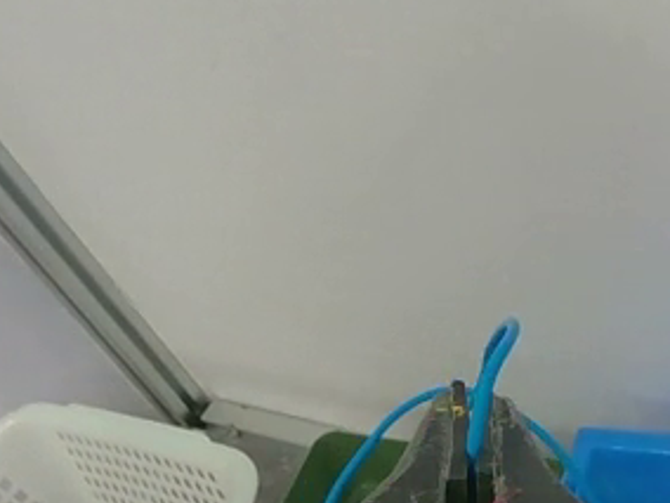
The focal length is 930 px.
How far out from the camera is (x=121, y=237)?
25.88 inches

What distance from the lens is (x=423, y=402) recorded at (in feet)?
1.951

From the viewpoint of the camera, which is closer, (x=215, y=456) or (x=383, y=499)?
(x=383, y=499)

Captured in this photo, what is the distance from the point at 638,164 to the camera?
36.3 cm

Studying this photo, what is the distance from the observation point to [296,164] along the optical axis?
0.489 m

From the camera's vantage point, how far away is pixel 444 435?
0.401 ft

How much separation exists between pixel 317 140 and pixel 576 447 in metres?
0.198

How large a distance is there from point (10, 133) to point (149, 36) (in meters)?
0.192

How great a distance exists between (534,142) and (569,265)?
2.85 inches

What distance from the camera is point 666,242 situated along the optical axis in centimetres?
38.5

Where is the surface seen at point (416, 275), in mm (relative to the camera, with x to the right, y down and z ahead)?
(45, 13, 504)

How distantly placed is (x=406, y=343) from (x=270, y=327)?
11.7 cm

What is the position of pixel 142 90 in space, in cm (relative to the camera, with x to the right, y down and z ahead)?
(-9.9, -8.4, 51.5)

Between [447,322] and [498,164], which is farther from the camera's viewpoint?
[447,322]

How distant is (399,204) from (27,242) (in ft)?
1.070

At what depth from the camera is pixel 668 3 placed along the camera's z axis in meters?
0.307

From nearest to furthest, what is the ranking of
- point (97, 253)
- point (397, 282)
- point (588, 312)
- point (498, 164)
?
point (498, 164) → point (588, 312) → point (397, 282) → point (97, 253)

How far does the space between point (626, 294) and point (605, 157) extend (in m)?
0.083

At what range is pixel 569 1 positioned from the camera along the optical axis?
1.080 feet

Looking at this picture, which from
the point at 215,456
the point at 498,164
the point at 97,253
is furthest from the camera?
the point at 97,253

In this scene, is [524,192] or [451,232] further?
[451,232]

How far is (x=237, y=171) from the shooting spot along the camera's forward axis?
523mm

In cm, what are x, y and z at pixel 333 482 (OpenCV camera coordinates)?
(0.0, 14.9, 59.5)
